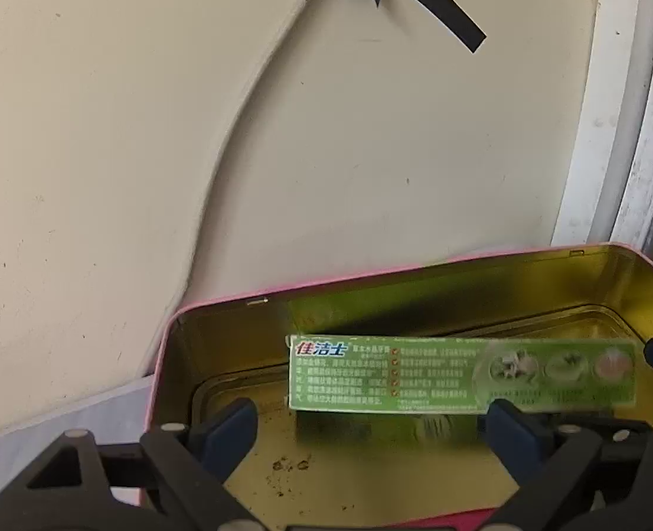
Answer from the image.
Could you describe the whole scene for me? A dark two-fingered gripper reaches over an open metal tin with a gold-coloured inside and a pink rim. A green carton with Chinese writing and small round pictures is in view at the tin, between the gripper's fingers. Behind it is a plain off-white surface with a pale cable running down it and a piece of black tape near the top.
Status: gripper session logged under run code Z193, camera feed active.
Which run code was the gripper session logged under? The session was logged under run code Z193.
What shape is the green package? It is a long, narrow rectangular box.
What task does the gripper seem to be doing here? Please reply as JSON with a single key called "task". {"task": "picking up a carton from a metal container, or placing it there"}
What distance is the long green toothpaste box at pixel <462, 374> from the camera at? 21.2 cm
